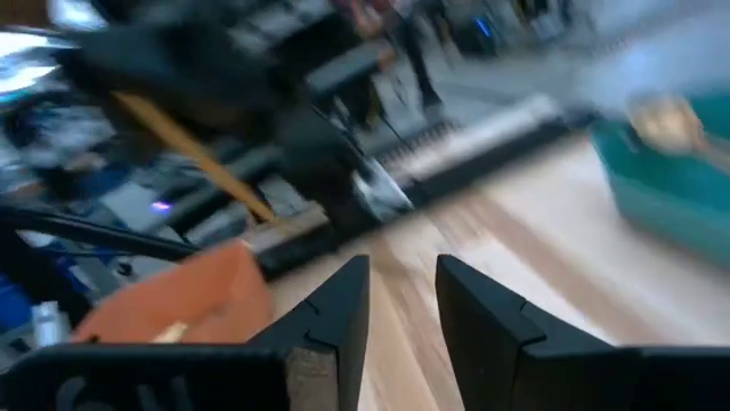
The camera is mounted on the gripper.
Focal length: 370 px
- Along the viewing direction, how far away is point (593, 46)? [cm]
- Its depth is about 324.3 centimeters.
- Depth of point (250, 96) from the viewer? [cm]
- 18.6 centimeters or so.
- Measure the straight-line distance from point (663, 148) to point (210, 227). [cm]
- Close to 71.9 centimeters.
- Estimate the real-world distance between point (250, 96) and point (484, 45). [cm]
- The distance is about 444.2 centimeters.
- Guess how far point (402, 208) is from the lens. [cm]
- Approximately 49.6 centimeters.
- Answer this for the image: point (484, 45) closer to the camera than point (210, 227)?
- No.
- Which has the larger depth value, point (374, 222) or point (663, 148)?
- Looks like point (374, 222).
